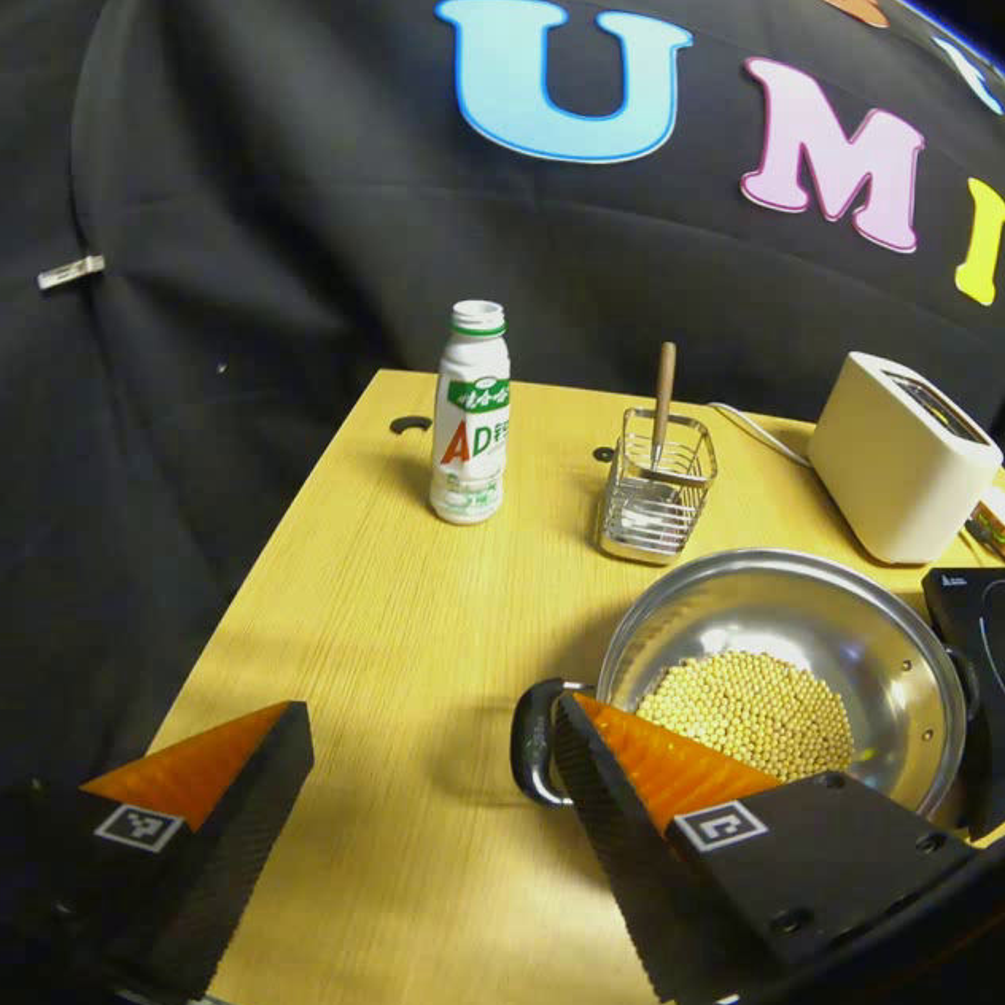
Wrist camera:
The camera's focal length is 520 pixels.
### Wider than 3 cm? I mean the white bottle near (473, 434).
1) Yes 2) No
1

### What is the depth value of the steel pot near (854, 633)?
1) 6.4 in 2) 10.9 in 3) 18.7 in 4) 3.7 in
2

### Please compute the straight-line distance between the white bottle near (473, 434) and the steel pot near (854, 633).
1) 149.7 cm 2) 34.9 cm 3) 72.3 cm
2

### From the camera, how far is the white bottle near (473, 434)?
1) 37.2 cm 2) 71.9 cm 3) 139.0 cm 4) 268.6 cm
1

